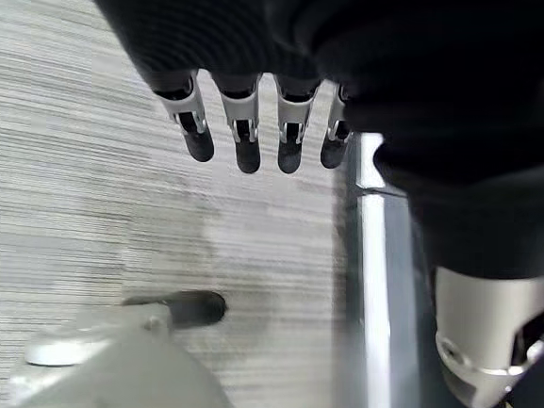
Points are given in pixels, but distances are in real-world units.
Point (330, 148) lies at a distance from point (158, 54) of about 0.125 m.
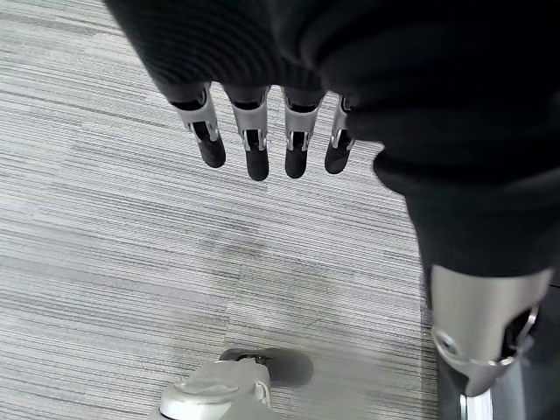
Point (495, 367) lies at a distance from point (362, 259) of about 0.563 m.
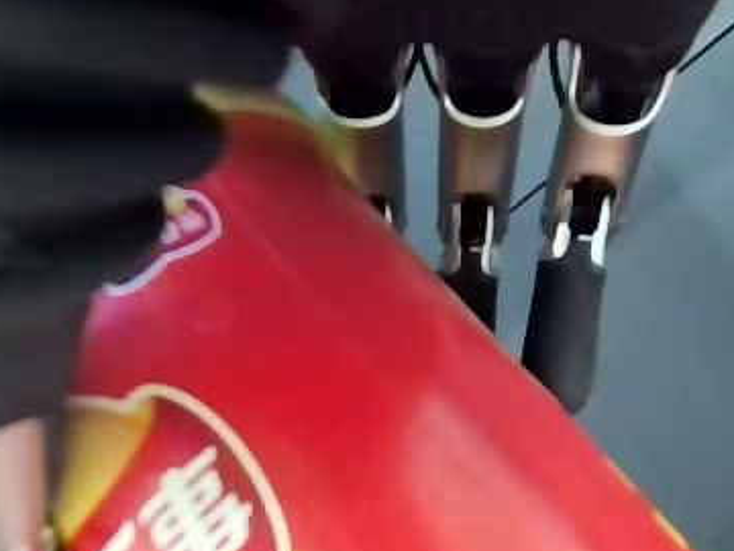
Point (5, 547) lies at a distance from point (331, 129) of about 0.083 m.
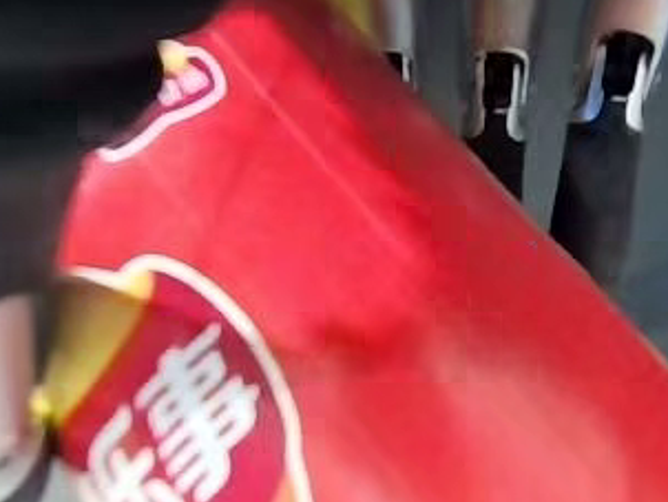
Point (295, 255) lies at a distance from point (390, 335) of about 0.015 m.
